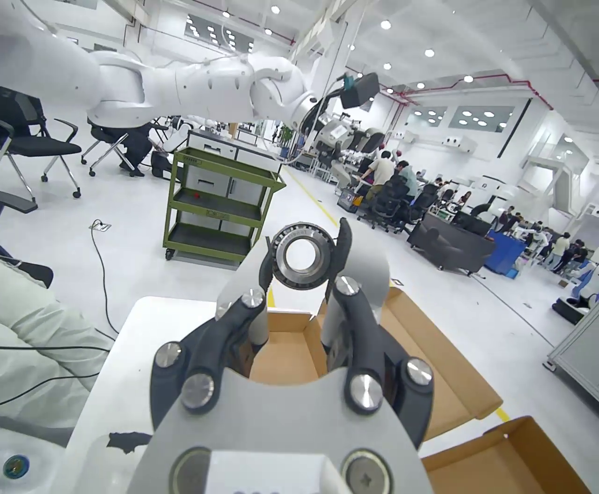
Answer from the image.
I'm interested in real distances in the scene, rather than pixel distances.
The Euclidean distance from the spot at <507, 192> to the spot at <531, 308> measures 1.8 m.
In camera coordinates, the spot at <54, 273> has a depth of 1.2 m.
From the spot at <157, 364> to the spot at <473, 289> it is 3.9 m.
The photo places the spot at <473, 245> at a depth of 2.9 m.
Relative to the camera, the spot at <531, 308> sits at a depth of 3.0 m.
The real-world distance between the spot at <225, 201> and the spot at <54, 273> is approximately 1.1 m.
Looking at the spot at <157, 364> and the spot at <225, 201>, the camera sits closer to the spot at <157, 364>.
